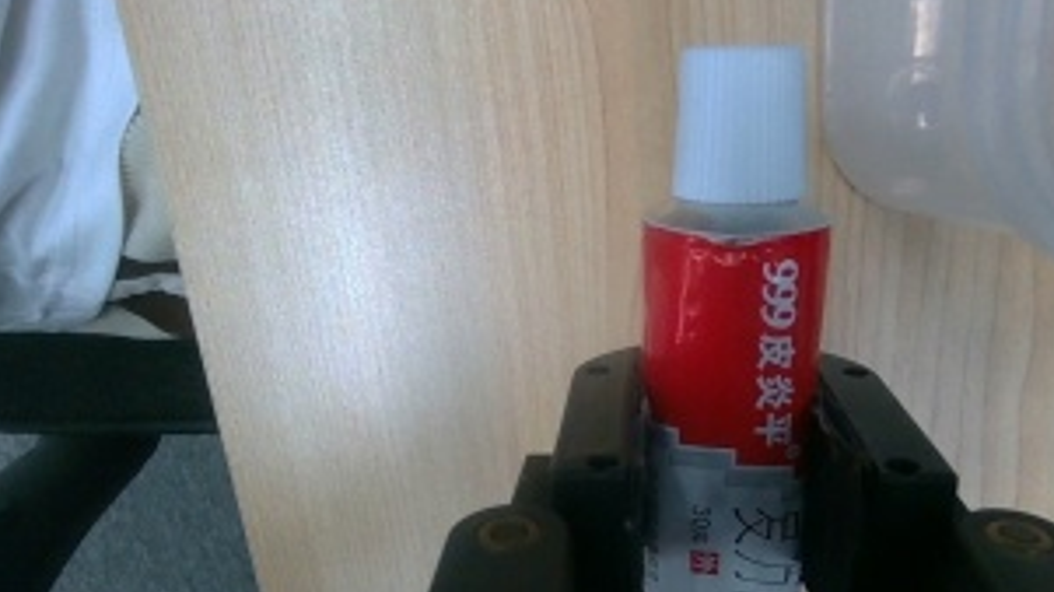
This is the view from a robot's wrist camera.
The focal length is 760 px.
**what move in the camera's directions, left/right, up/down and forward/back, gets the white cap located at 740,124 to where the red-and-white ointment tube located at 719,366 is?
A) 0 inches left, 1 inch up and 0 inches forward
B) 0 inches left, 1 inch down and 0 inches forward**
B)

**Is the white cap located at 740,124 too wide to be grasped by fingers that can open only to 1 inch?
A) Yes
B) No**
B)

